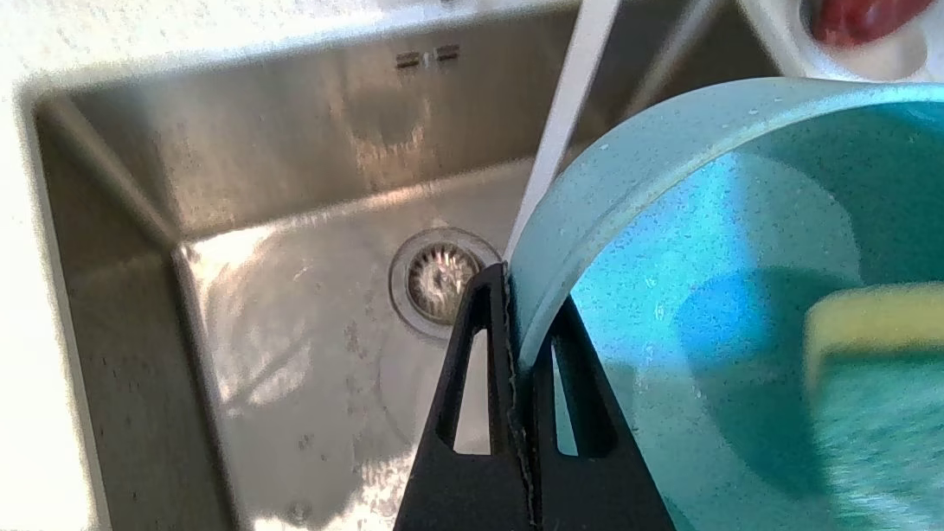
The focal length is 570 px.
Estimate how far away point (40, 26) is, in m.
0.336
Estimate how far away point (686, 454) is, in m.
0.160
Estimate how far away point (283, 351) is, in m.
0.490
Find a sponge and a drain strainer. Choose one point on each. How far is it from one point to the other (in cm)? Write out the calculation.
Sponge: pixel (920, 487), depth ≈ 12.6 cm
Drain strainer: pixel (442, 256), depth ≈ 54.2 cm
Gap across the image ≈ 14.7 cm
Depth gap = 54.2 - 12.6 = 41.6 cm
Straight-line distance = √(gap across the image² + depth gap²) = √(14.7² + 41.6²) = 44.1 cm
